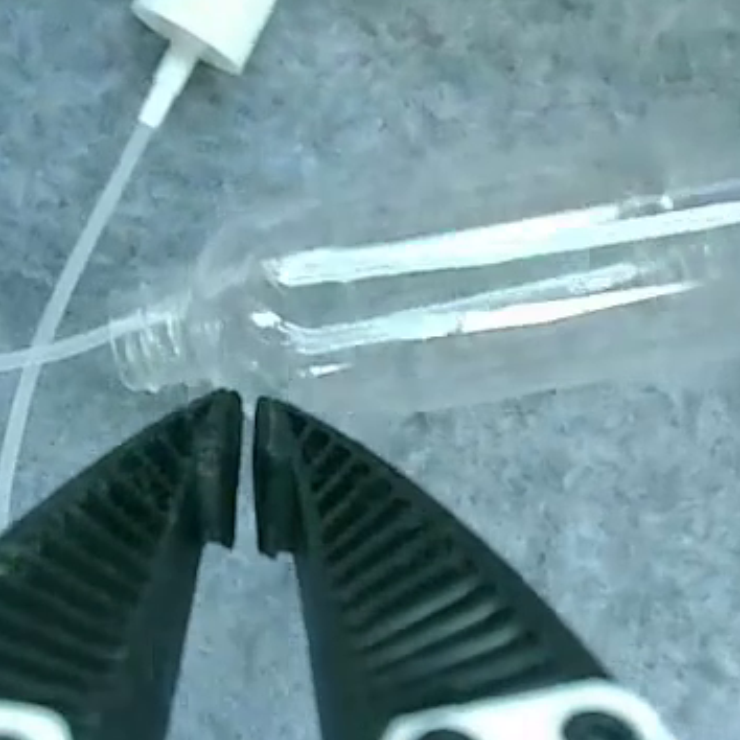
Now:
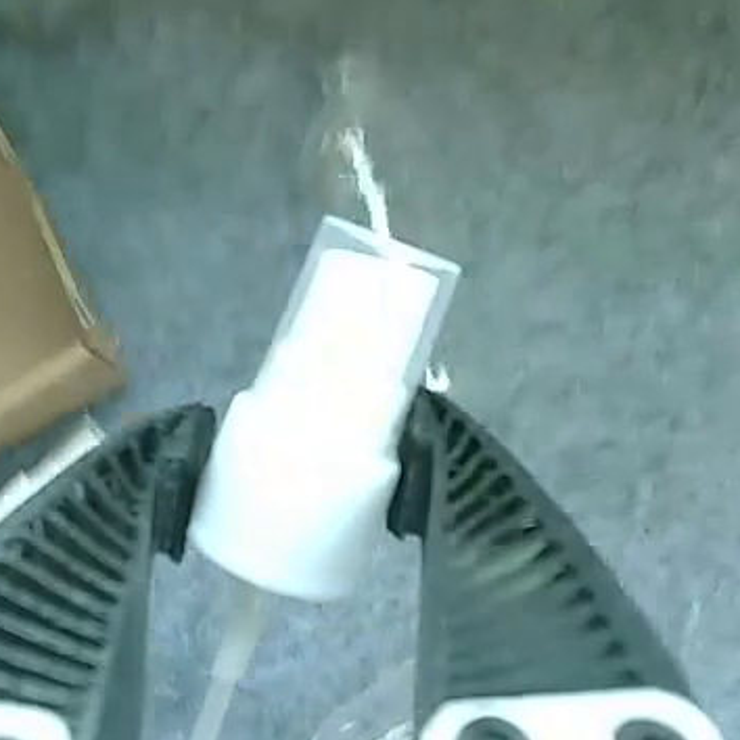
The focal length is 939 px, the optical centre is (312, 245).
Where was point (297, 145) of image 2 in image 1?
out of view
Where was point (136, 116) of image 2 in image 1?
out of view
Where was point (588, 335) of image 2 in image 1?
out of view
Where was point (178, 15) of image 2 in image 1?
out of view
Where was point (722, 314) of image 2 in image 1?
out of view
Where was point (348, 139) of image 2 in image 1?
out of view
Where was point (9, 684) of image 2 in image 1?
on the gripper
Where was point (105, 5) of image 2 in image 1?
out of view
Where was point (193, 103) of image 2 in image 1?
out of view
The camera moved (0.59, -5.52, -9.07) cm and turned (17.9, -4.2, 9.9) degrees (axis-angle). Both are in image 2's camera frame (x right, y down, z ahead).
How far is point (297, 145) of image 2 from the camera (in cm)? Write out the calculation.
Same point in image 1: out of view, so can't triangulate
Estimated depth ~ 31.2 cm
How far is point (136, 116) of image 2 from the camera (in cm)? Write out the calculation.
Same point in image 1: out of view, so can't triangulate
Estimated depth ~ 32.3 cm
